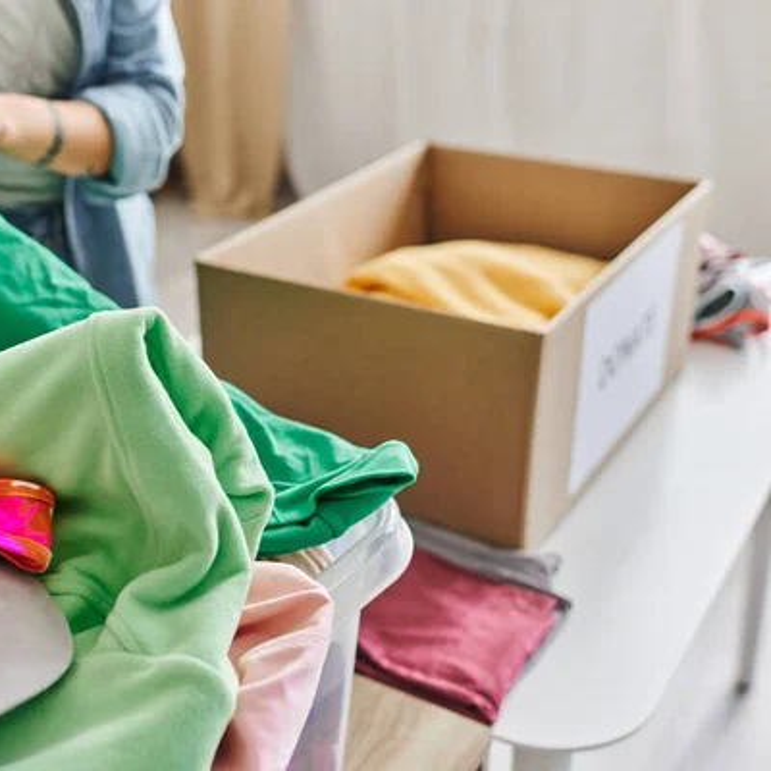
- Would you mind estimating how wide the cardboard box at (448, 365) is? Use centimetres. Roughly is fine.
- 42 cm
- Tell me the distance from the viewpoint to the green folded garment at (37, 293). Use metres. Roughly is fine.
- 1.66 m
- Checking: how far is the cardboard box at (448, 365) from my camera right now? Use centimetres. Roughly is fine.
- 187 cm
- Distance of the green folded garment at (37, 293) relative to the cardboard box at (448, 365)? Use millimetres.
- 463 mm
